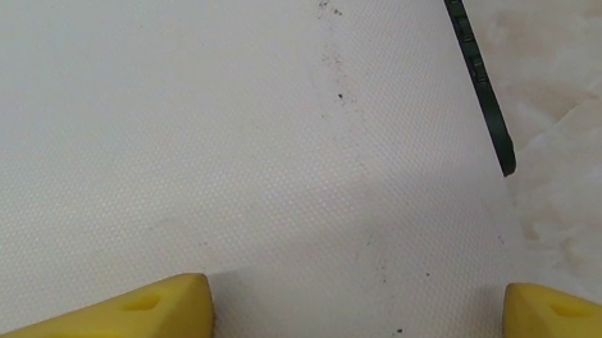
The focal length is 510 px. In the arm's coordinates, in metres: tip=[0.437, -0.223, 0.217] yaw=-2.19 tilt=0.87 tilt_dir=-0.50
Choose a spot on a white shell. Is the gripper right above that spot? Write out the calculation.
White shell: pixel (144, 71)
Where the gripper would land: (360, 311)
Gap right in the image ≈ -0.053 m
Gap up in the image ≈ 0.053 m
Image right, in the arm's axes = (cos(yaw), sin(yaw)) = (cos(-2.19), sin(-2.19)) = (-0.580, -0.814)
Image up, in the arm's axes = (-sin(yaw), cos(yaw)) = (0.814, -0.580)
Move = gap right × image right + gap up × image up = -0.053 × (-0.580, -0.814) + 0.053 × (0.814, -0.580) = (0.074, 0.012) m
Target = tip + move = (0.437, -0.223) + (0.074, 0.012) = (0.511, -0.211) m
Length of the move = √(0.074² + 0.012²) = 0.075 m
Lined up (within 0.02 m)? 0.075 ≥ 0.02, so no
